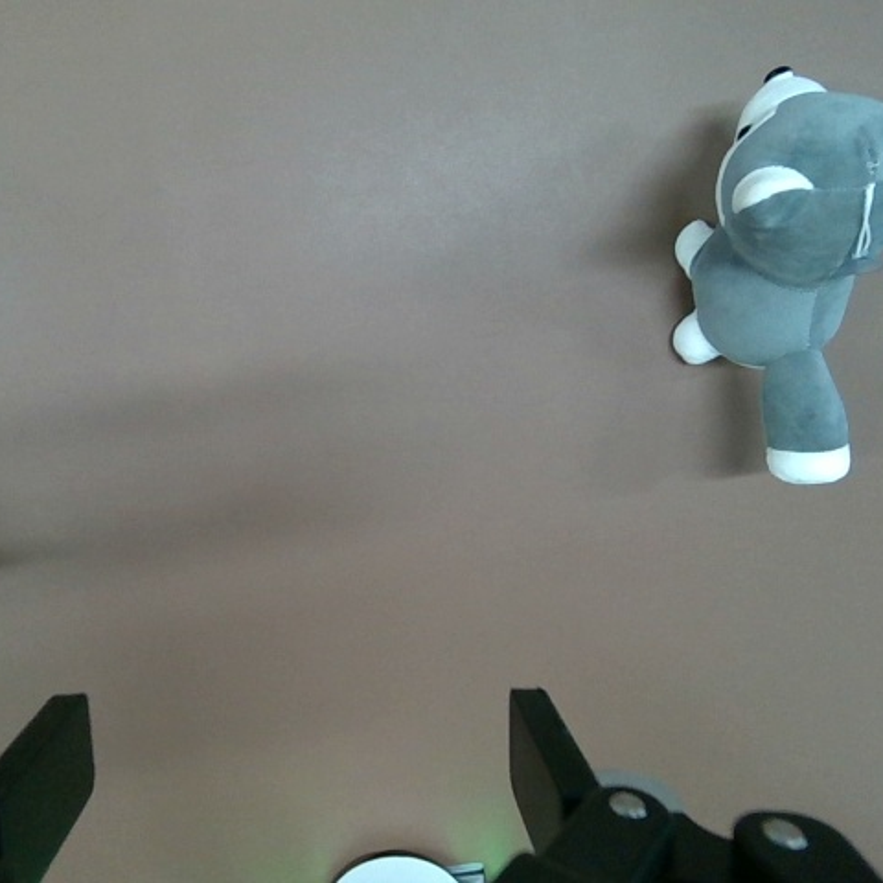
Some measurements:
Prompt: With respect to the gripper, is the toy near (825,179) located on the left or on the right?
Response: Right

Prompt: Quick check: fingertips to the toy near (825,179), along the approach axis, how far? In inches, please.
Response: 10.4 in

